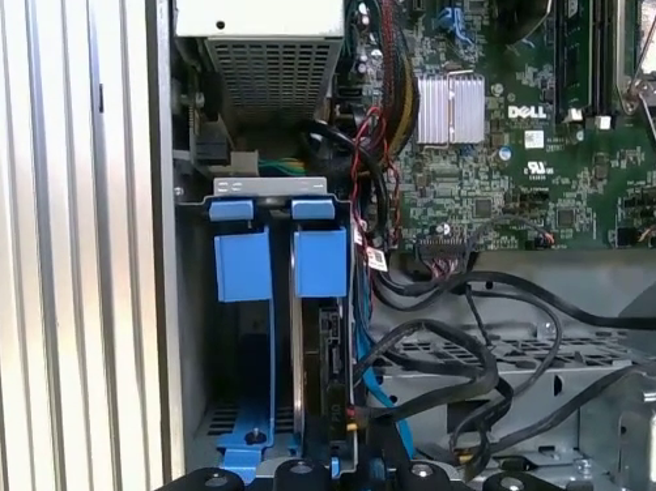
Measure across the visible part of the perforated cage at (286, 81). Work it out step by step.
Real span ≈ 5.0 cm
Edge pixels: (222, 80), (329, 82)
Apparent span = √((329 − 222)² + (82 − 80)²) = 107 px
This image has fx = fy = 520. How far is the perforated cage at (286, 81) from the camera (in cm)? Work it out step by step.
Distance from the camera = focal length × real span ÷ apparent span = 520 × 5.0 ÷ 107 = 24.3 cm
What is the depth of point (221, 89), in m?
0.235
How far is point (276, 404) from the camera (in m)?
0.262
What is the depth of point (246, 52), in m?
0.204
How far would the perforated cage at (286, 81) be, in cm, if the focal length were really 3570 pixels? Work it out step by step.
Distance from the camera = focal length × real span ÷ apparent span = 3570 × 5.0 ÷ 107 = 166.8 cm
